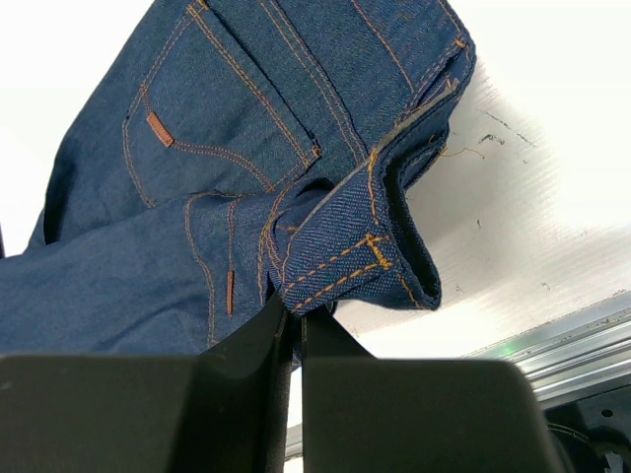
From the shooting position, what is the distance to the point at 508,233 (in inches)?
9.96

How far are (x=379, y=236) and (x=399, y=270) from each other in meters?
0.012

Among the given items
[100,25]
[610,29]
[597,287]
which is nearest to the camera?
[610,29]

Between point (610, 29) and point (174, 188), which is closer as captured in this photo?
point (610, 29)

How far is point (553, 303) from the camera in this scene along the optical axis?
255mm

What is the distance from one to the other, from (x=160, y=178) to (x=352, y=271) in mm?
276

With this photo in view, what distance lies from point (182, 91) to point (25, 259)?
0.937ft

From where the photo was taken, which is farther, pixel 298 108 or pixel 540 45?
pixel 298 108

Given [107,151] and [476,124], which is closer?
[476,124]

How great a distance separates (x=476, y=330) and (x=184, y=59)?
298mm

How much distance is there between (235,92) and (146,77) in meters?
0.085

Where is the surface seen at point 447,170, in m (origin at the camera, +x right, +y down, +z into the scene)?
(0.087, -0.048, 0.256)

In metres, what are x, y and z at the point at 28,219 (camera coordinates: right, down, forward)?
(-0.333, -0.027, 0.442)

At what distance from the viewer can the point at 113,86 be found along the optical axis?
0.330m

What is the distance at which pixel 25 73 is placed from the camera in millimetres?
377

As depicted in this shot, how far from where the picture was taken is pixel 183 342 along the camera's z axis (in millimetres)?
342

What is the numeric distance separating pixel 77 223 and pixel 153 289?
12.9 centimetres

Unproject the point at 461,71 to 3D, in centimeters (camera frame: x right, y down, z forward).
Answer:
(8.1, -9.5, 21.2)

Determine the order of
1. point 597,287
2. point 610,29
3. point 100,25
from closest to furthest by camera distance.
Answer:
point 610,29 < point 597,287 < point 100,25

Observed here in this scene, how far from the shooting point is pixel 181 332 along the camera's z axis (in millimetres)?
342

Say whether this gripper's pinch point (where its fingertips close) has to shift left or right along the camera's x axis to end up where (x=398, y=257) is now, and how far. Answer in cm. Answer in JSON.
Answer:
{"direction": "right", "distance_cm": 3.0}

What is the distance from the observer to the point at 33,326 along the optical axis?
445 mm

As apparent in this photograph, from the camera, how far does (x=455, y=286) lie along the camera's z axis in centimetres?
27.6

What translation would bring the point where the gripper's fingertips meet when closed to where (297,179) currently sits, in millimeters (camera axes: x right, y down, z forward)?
(-7, -63, 136)

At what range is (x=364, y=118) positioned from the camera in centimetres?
25.6

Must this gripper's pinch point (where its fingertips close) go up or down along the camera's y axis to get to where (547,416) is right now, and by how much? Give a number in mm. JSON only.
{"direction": "down", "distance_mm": 104}

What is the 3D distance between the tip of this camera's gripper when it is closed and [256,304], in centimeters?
14.6
